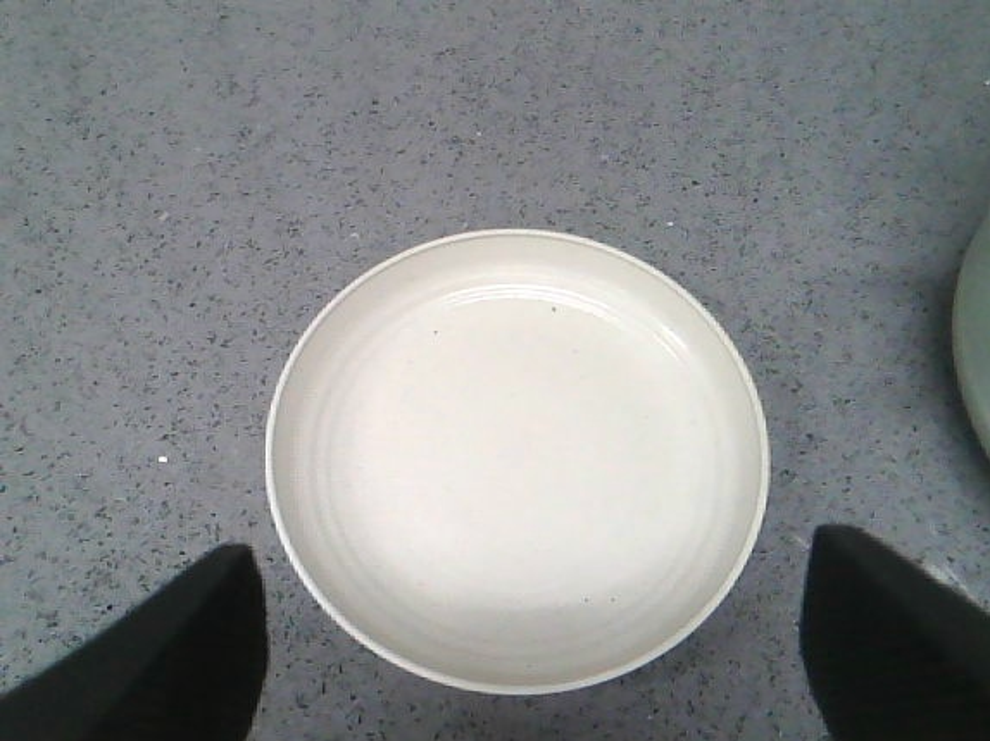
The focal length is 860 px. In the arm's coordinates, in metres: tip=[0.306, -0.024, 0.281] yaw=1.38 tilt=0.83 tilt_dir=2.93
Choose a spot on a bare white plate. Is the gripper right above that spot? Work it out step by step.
Bare white plate: pixel (520, 464)
Spot straight below the gripper: (500, 715)
Offset right in the picture ≈ 0.006 m
Offset up in the picture ≈ 0.094 m
Picture right, in the arm's axes = (cos(yaw), sin(yaw)) = (cos(1.38), sin(1.38)) = (0.190, 0.982)
Picture up, in the arm's axes = (-sin(yaw), cos(yaw)) = (-0.982, 0.190)
Move = offset right · picture right + offset up · picture up = 0.006 · (0.190, 0.982) + 0.094 · (-0.982, 0.190) = (-0.091, 0.024) m
Goal = tip + move = (0.306, -0.024) + (-0.091, 0.024) = (0.215, 0.000) m
Distance to move = √((-0.091)² + 0.024²) = 0.094 m
Lined up (within 0.02 m)? 0.094 ≥ 0.02, so no
